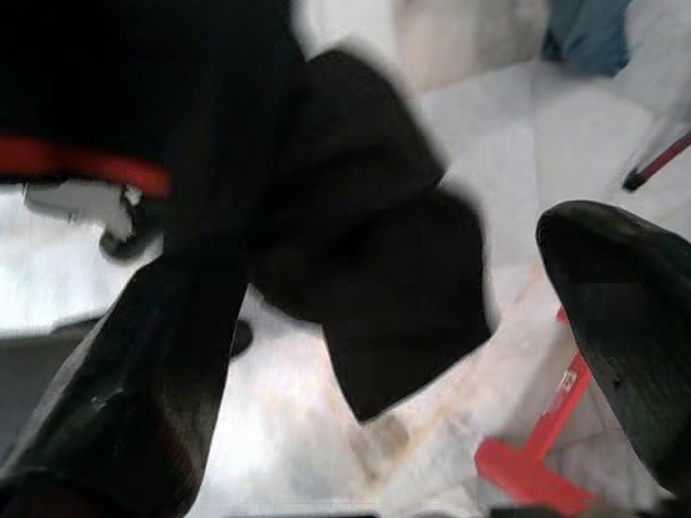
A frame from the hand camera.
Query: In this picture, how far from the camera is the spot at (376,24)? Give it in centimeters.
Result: 74.5 centimetres.
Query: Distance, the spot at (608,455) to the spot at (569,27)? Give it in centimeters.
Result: 62.3 centimetres.
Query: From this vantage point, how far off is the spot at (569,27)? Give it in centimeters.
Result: 56.0 centimetres.
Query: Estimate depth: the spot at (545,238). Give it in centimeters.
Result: 10.1 centimetres.
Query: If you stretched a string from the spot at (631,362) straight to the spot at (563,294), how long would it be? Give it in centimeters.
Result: 2.4 centimetres.
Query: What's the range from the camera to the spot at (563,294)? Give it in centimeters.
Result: 9.5 centimetres.
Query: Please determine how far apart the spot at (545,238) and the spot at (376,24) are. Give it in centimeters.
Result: 74.5 centimetres.
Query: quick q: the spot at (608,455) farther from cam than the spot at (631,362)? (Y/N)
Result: Y.
